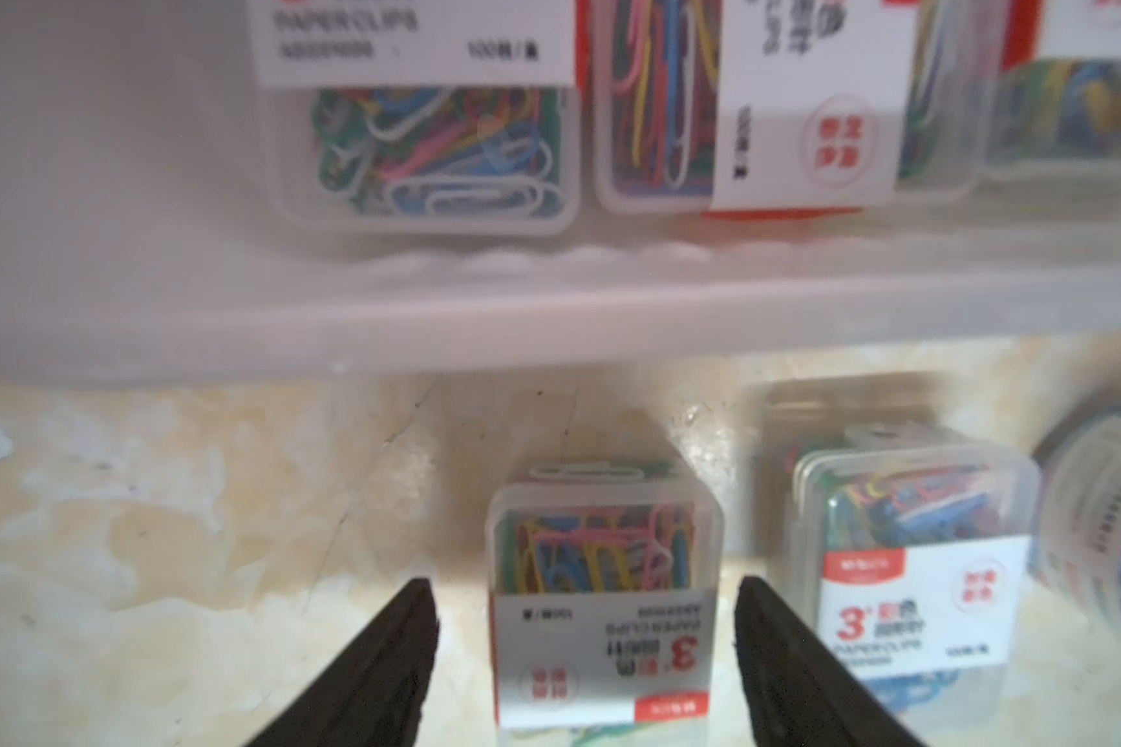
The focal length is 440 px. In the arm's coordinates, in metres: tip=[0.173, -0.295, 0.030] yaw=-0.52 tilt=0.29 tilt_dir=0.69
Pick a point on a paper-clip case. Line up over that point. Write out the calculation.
Paper-clip case: pixel (606, 543)
Spot straight below the gripper: (582, 601)
Error right in the image ≈ 0.006 m
Error up in the image ≈ 0.012 m
Image right, in the arm's axes = (cos(yaw), sin(yaw)) = (cos(-0.52), sin(-0.52)) = (0.868, -0.497)
Image up, in the arm's axes = (-sin(yaw), cos(yaw)) = (0.497, 0.868)
Move = error right · image right + error up · image up = 0.006 · (0.868, -0.497) + 0.012 · (0.497, 0.868) = (0.011, 0.007) m
Goal = tip + move = (0.173, -0.295) + (0.011, 0.007) = (0.184, -0.288) m
Distance to move = √(0.011² + 0.007²) = 0.013 m
Lined up already (within 0.02 m)? 0.013 < 0.02, so yes
